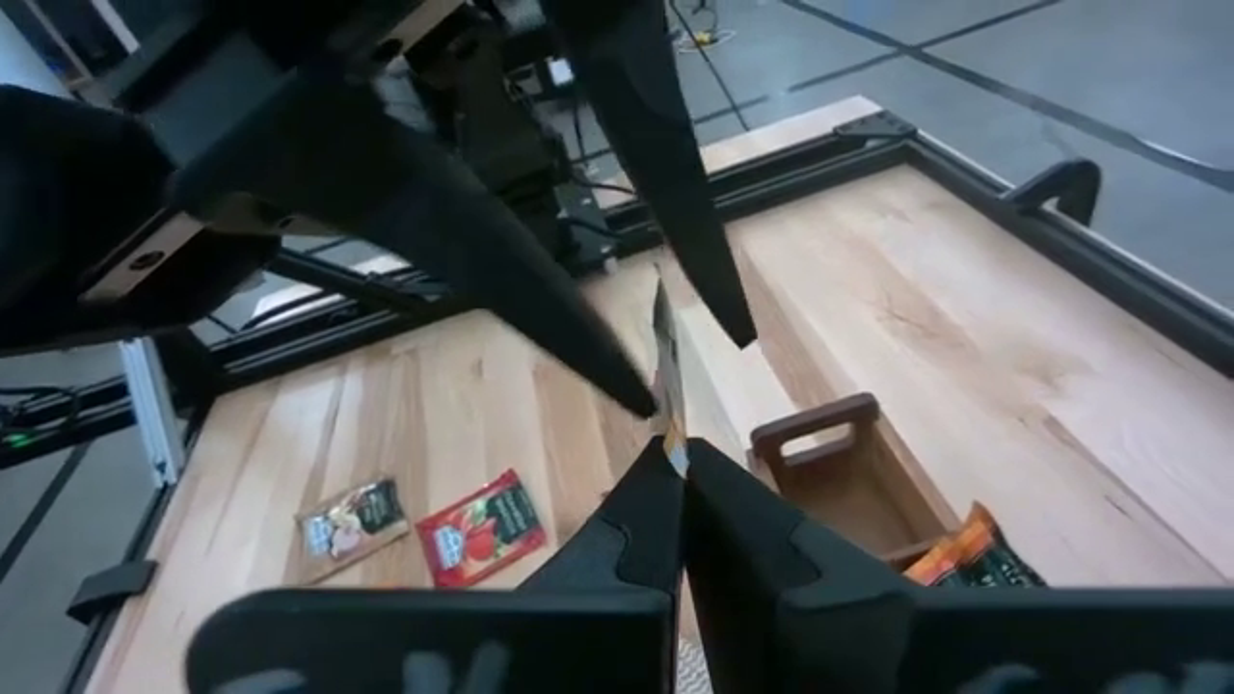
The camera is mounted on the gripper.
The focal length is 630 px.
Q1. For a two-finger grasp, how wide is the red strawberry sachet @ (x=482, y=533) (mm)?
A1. approx. 74 millimeters

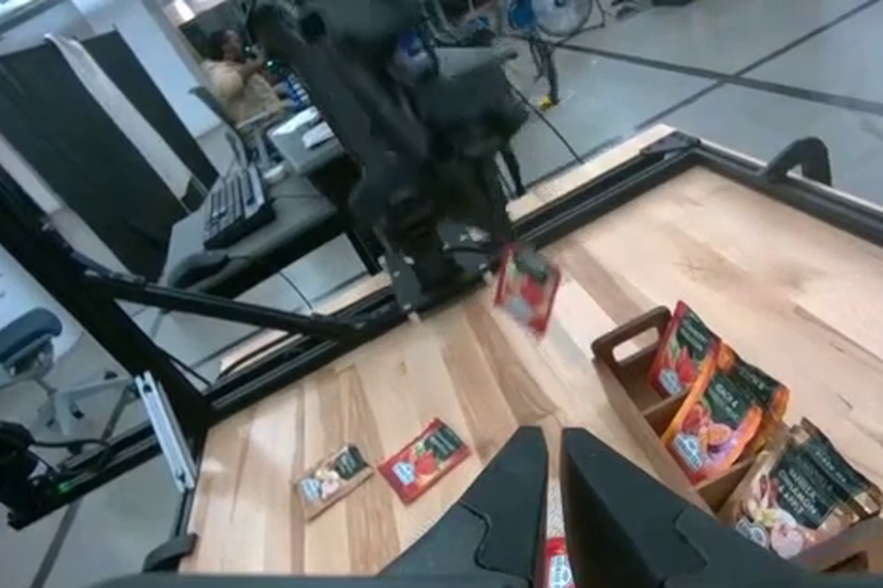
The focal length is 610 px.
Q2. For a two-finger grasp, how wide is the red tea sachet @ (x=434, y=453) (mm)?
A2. approx. 74 millimeters

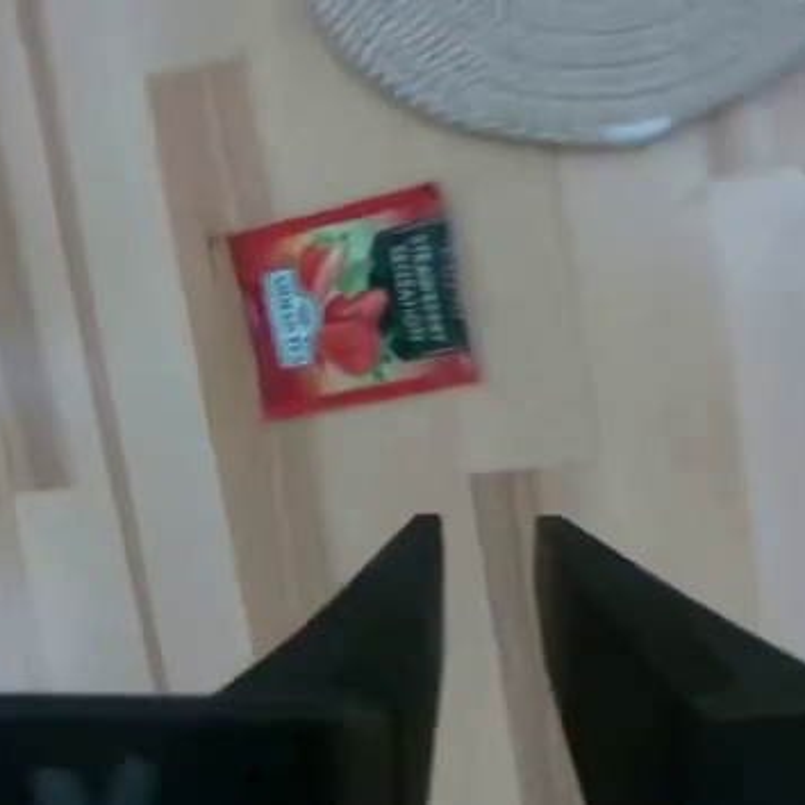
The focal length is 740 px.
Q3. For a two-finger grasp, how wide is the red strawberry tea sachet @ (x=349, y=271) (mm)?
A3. approx. 72 millimeters

